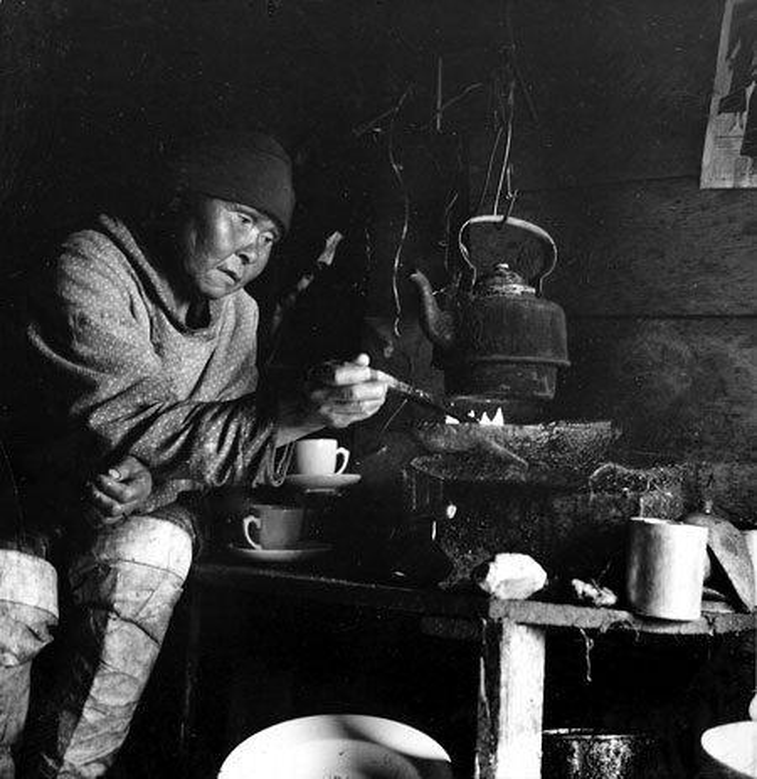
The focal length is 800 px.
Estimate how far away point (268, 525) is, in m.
2.057
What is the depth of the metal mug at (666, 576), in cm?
151.9
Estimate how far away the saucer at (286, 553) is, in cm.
201.4
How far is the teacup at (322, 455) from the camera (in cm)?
222.7
